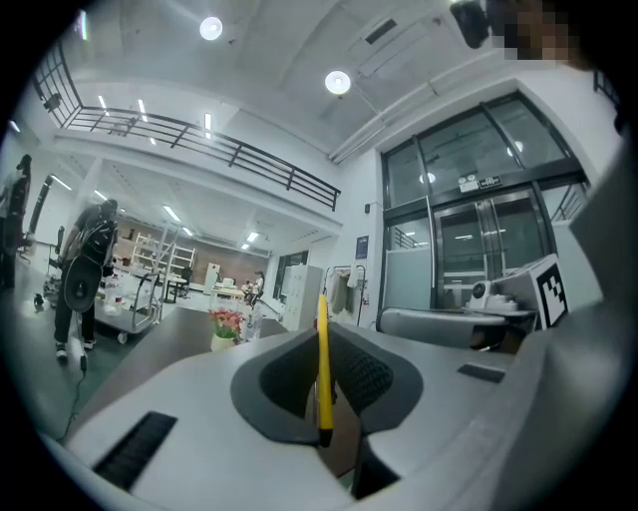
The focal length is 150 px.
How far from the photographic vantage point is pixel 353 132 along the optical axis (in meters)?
3.191

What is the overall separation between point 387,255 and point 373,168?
75.00 inches

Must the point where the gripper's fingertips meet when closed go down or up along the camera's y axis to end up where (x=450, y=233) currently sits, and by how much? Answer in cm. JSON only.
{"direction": "up", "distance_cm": 32.0}

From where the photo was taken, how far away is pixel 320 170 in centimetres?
354.6

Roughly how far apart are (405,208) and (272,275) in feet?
19.022

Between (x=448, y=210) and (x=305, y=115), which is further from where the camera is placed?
(x=305, y=115)

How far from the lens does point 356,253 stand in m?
2.827

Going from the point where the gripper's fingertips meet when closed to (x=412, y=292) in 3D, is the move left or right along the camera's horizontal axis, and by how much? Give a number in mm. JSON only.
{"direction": "right", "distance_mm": 1399}

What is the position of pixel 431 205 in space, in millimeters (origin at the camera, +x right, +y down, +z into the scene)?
(1717, -731, 1988)

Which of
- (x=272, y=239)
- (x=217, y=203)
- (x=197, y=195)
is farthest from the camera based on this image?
(x=272, y=239)

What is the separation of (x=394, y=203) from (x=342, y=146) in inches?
78.67

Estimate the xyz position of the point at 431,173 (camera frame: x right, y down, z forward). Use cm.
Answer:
(196.7, -141.0, 215.5)

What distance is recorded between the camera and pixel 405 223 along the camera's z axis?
246.9 centimetres

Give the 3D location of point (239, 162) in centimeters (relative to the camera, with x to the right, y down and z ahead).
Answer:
(-155.3, -171.0, 240.9)

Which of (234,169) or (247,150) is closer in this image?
(234,169)

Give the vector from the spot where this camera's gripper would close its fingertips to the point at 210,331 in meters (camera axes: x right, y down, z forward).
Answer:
(-0.620, 0.391, 0.555)

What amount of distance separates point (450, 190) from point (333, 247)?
98.73 inches

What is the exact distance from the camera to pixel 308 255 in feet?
14.282

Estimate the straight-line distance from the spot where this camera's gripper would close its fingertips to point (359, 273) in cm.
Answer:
247.0

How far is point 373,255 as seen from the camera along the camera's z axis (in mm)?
2481

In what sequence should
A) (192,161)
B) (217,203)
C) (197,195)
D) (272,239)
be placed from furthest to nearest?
(272,239), (217,203), (197,195), (192,161)

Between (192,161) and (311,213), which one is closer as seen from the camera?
(192,161)

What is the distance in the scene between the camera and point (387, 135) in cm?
266.5

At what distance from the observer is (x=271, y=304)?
5.660 meters

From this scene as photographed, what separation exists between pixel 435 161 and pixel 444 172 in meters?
0.333

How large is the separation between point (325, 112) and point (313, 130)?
1.857 ft

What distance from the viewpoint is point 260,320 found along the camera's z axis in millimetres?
708
